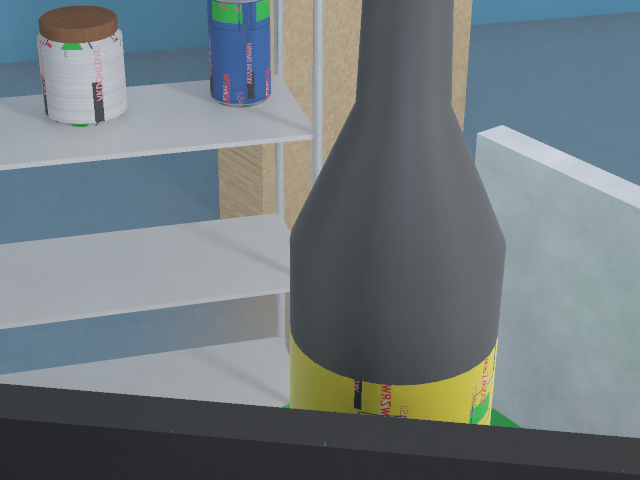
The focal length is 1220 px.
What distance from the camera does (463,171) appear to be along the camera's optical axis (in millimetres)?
402

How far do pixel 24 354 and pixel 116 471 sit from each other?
6.398 feet

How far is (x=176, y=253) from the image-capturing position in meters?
1.39

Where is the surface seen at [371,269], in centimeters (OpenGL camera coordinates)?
(1.7, -1.0, -39.7)

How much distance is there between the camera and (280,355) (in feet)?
5.01

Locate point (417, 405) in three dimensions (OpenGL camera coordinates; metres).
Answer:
(0.033, -0.057, -0.418)

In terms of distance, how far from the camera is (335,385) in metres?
0.42

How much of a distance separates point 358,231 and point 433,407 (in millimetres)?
70

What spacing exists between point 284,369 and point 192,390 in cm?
11.8

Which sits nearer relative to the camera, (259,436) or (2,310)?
(259,436)

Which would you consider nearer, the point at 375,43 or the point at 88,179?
the point at 375,43

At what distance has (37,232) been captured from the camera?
8.424 feet

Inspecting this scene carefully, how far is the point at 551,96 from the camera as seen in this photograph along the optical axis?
128.26 inches

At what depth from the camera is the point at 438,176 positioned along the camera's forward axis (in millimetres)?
395

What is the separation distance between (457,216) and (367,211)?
0.03m

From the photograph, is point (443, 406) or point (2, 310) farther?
point (2, 310)

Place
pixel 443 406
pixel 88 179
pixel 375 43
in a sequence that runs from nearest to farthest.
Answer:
pixel 375 43 → pixel 443 406 → pixel 88 179

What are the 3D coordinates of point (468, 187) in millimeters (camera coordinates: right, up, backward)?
(49, 17, -403)

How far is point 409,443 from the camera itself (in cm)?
27.4

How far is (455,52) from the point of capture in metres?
2.64

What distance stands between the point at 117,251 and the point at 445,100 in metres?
1.04

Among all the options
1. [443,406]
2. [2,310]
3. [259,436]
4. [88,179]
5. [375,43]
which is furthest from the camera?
[88,179]

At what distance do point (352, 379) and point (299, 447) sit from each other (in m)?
0.14
